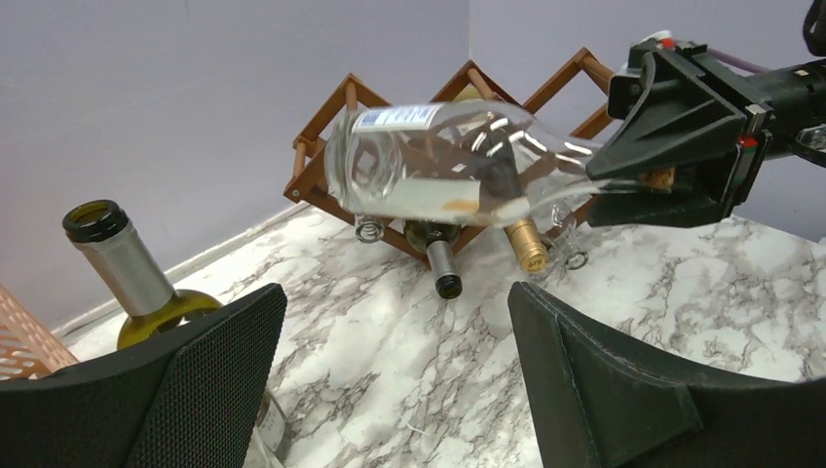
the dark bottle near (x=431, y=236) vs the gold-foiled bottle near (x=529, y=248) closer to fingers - The gold-foiled bottle.
